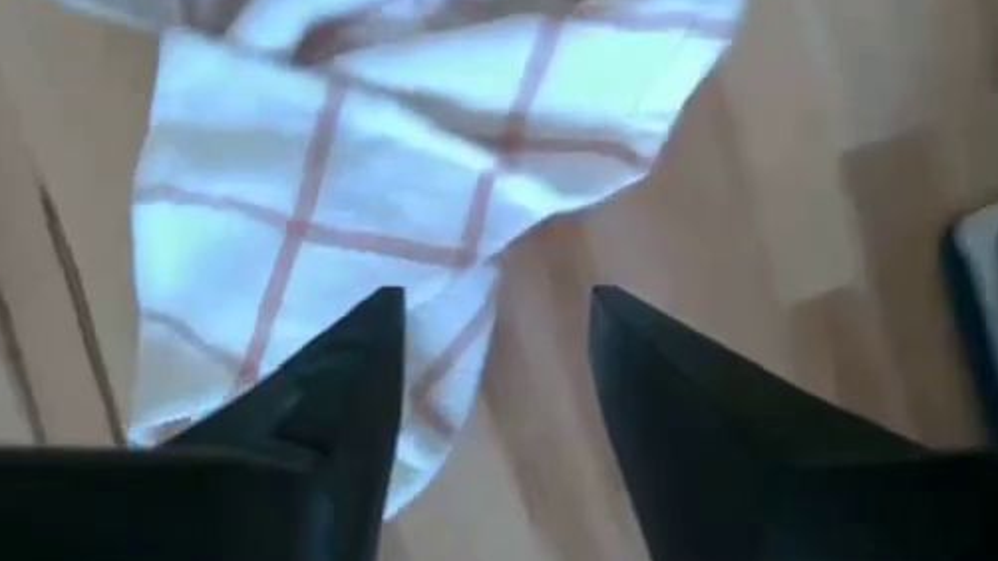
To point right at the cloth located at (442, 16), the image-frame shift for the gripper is up.
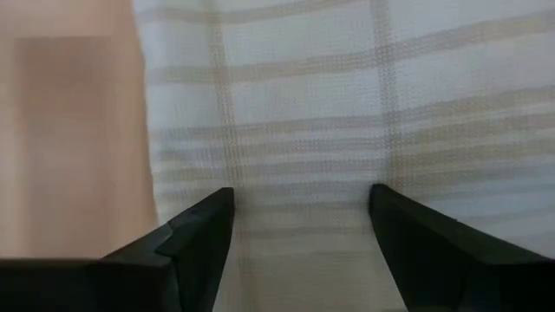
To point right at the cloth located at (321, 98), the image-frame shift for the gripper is up.
